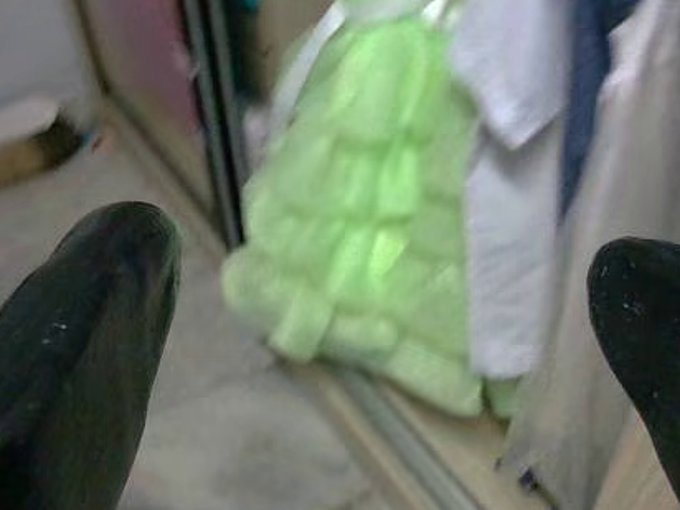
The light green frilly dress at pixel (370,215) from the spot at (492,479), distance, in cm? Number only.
34.8
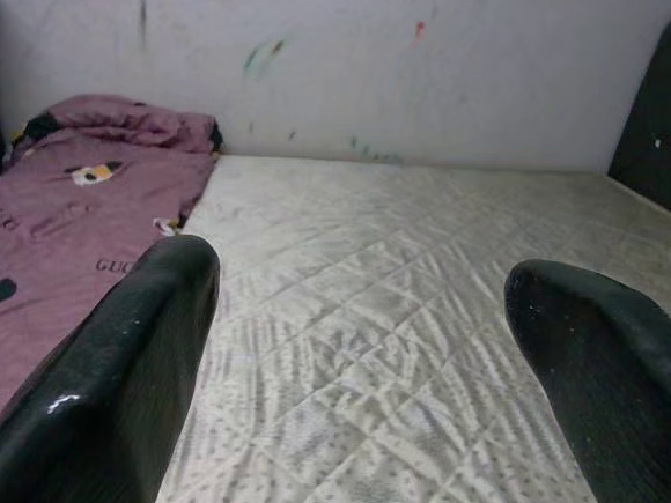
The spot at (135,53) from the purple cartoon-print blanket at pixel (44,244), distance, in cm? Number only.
64.6
